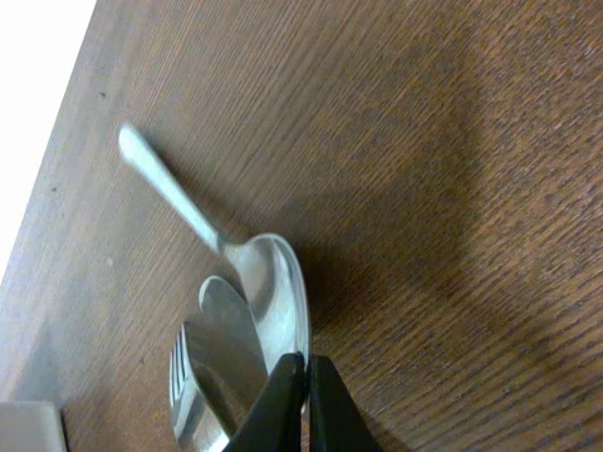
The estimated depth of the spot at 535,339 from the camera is 8.8 cm.
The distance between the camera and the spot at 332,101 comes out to 13.2 cm.
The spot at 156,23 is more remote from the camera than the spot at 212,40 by 4.0 cm.
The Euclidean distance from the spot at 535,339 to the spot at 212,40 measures 16.9 cm.
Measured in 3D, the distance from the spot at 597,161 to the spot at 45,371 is 36.7 cm.
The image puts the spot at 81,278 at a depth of 27.3 cm.
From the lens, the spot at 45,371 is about 31.2 cm away.
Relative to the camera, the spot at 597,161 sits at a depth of 8.2 cm.
